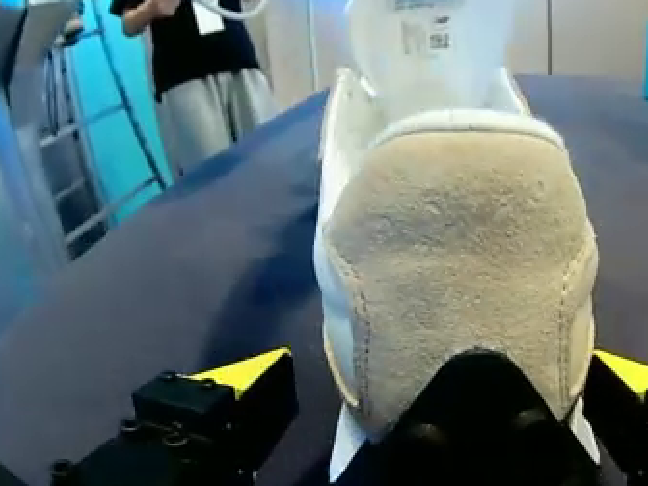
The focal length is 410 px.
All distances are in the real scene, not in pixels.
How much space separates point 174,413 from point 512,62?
6.593 ft

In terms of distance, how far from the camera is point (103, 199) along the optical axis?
7.116ft

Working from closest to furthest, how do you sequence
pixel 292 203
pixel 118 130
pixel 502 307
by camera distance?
pixel 502 307
pixel 292 203
pixel 118 130

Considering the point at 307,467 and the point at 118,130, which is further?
the point at 118,130

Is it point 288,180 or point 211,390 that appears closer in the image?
point 211,390

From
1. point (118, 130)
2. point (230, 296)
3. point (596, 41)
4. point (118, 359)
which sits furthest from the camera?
point (118, 130)

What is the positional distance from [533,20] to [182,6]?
4.912ft

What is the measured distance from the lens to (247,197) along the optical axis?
379 millimetres

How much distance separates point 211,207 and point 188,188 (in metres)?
0.079

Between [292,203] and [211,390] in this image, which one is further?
[292,203]

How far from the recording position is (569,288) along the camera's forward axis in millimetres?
72

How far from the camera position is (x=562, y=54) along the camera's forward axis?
1.469m

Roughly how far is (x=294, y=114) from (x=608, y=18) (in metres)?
1.525

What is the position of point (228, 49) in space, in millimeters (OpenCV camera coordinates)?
(-329, -579, 1144)

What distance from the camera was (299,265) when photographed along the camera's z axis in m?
0.263

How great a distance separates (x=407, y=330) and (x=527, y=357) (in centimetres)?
2.6

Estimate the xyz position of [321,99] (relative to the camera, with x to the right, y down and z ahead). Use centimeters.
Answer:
(-1.4, -27.2, 75.0)

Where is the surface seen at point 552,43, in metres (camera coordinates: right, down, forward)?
(0.999, -0.925, 1.477)

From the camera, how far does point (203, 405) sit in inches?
3.16

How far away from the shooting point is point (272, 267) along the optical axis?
0.880 feet

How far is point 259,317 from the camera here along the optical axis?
0.225 meters

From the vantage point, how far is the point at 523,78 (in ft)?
2.363

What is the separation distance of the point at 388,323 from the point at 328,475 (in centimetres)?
9.3
